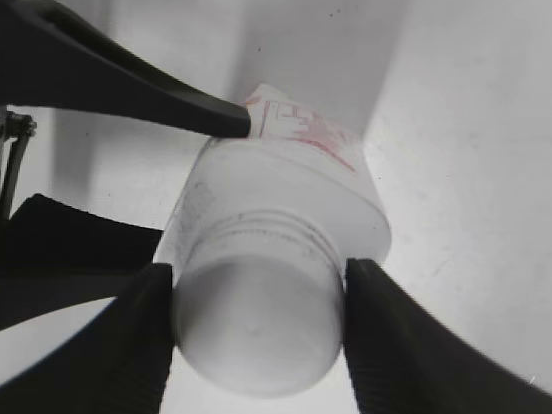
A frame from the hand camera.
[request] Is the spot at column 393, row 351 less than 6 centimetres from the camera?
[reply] no
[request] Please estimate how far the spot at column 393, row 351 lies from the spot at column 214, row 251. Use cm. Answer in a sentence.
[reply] Between the spot at column 393, row 351 and the spot at column 214, row 251, the distance is 4 centimetres.
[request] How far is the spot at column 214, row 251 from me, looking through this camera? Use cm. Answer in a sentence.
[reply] The range from the camera to the spot at column 214, row 251 is 11 centimetres.
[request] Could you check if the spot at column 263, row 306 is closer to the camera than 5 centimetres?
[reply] no
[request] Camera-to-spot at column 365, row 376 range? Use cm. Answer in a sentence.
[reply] The camera is separated from the spot at column 365, row 376 by 10 centimetres.
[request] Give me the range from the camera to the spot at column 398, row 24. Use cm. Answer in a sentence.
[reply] From the lens, the spot at column 398, row 24 is about 20 centimetres away.
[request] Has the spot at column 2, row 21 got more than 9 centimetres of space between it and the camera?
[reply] yes
